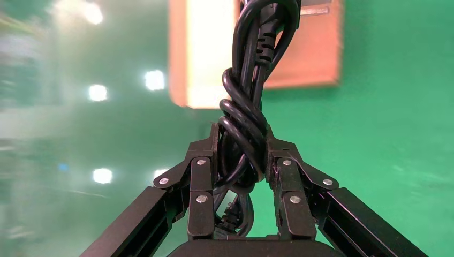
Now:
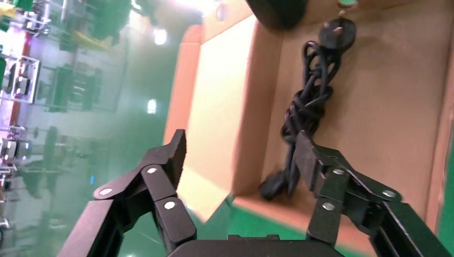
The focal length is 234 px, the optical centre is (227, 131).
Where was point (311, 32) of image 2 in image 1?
out of view
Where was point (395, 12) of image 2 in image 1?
out of view
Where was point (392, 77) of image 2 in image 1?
out of view
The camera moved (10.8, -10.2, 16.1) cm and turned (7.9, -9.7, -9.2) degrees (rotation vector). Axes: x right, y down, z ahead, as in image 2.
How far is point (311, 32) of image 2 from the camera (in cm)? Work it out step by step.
In image 1: out of view, so can't triangulate
Depth by eye ~ 30.3 cm
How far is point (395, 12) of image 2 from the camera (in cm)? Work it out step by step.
In image 1: out of view, so can't triangulate
Depth by eye ~ 24.2 cm
